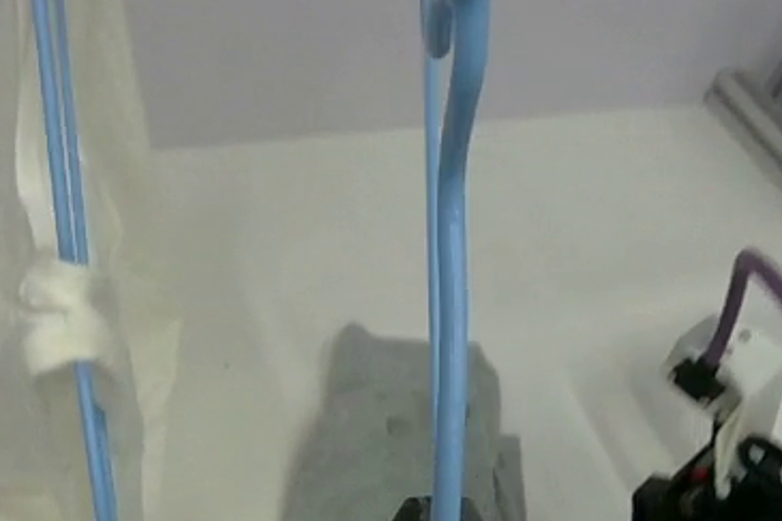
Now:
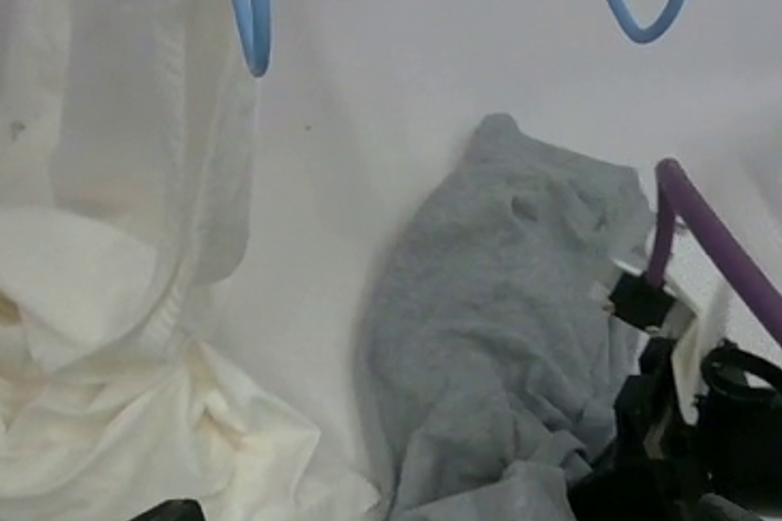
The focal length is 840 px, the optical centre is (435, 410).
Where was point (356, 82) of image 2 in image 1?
[273, 318]
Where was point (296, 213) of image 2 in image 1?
[212, 452]
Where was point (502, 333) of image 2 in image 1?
out of view
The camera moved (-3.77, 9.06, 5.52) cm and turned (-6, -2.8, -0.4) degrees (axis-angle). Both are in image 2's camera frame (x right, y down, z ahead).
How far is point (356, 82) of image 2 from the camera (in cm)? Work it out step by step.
In image 1: (273, 318)
Lens distortion: small
Corrected for the turn = (273, 318) rotated by (6, 2.8, 0.4) degrees = (314, 228)
Disparity in y = 228 - 82 = 146 px
Pixels from centre = 228 - 410 = -182 px
Depth = (focal length * move down - pixels from centre * move ahead) / disparity = (840 * 9.06 - (-182) * 5.52) / 146 = (7610.4 - (-1004.64)) / 146 = 8615.04 / 146 = 59.0 cm
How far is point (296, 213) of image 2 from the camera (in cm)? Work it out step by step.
In image 1: (212, 452)
Lens distortion: small
Corrected for the turn = (212, 452) rotated by (6, 2.8, 0.4) degrees = (255, 363)
Disparity in y = 363 - 213 = 150 px
Pixels from centre = 363 - 410 = -47 px
Depth = (focal length * move down - pixels from centre * move ahead) / disparity = (840 * 9.06 - (-47) * 5.52) / 150 = (7610.4 - (-259.44)) / 150 = 7869.84 / 150 = 52.5 cm
